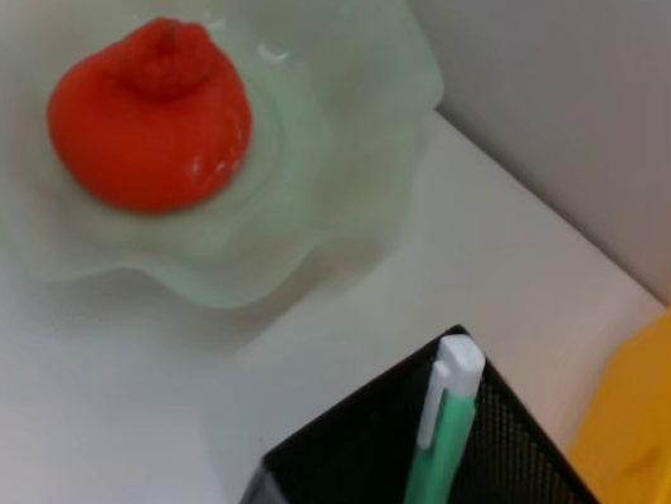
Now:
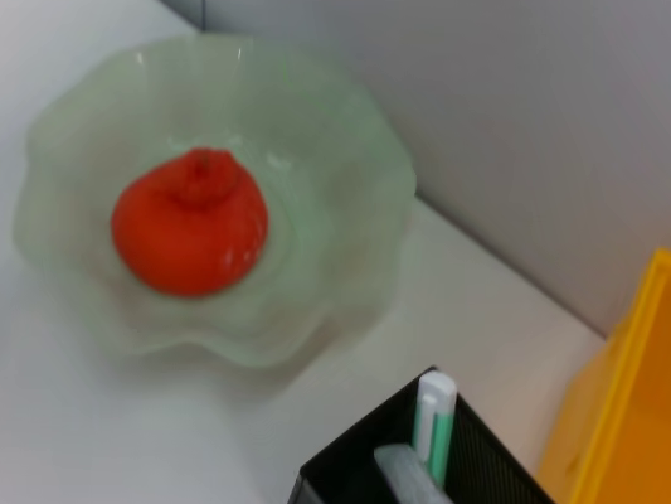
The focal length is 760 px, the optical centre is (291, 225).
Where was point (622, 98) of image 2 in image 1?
out of view
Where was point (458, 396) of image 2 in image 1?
[493, 367]
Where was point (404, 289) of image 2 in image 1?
[415, 222]
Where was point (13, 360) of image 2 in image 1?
out of view
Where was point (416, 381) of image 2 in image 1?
[435, 343]
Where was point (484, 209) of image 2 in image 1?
[521, 129]
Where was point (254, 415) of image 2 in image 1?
[218, 366]
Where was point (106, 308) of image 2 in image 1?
[31, 220]
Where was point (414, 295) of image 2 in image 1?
[427, 230]
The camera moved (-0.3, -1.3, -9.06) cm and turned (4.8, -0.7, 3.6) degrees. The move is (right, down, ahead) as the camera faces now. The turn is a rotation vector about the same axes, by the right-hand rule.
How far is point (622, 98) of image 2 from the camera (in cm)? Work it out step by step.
Match in image 1: out of view, so can't triangulate
Estimated depth ~ 35.1 cm
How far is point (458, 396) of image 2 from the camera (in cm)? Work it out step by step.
Match in image 1: (493, 367)
Lens distortion: small
Corrected for the turn = (493, 367) rotated by (-4.8, 0.7, -3.6) degrees = (518, 421)
Disparity in x = 518 - 458 = 60 px
Pixels from centre = 518 - 291 = 227 px
Depth = (focal length * move right - pixels from centre * move ahead) / disparity = (760 * (-0.3) - 227 * (-9.06)) / 60 = (-228 - (-2056.62)) / 60 = 1828.62 / 60 = 30.5 cm
